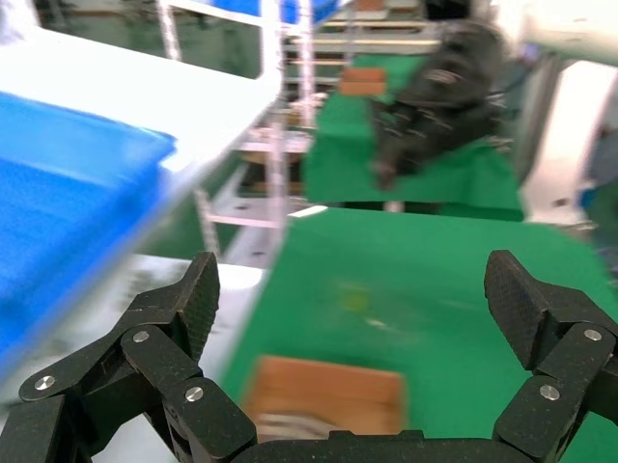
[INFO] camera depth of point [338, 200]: 1.5 m
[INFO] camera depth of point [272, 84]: 0.7 m
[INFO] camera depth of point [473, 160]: 1.4 m
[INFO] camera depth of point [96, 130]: 0.4 m
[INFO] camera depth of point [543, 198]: 2.0 m
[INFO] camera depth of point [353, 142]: 1.4 m
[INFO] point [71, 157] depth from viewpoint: 0.4 m
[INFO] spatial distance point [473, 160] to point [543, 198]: 0.8 m
